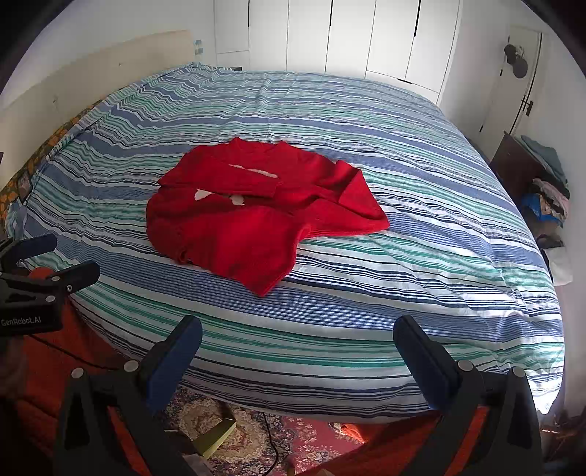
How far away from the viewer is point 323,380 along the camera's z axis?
0.725 ft

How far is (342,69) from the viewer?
5.438ft

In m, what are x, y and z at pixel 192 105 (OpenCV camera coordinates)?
(-0.476, -0.692, 0.826)

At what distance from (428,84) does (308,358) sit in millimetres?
2608

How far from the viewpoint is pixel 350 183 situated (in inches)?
16.60

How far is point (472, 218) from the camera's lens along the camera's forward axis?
1.382ft

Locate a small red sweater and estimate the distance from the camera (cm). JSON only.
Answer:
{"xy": [253, 216], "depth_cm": 36.4}

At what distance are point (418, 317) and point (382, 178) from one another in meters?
0.34

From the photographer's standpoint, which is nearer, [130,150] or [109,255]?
[109,255]

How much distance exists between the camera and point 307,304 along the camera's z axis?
294 millimetres

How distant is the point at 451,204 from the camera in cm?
44.3

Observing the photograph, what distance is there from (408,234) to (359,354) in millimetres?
249

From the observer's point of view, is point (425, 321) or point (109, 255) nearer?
point (425, 321)

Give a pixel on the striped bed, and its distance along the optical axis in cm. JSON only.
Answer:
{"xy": [421, 238], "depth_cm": 37.9}

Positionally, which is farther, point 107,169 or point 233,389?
point 107,169

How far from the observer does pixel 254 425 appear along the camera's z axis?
0.56 meters

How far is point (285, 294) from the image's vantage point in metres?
0.30

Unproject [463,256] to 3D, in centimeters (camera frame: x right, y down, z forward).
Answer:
(33.7, 0.9, 35.6)

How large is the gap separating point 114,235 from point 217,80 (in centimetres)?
136.4
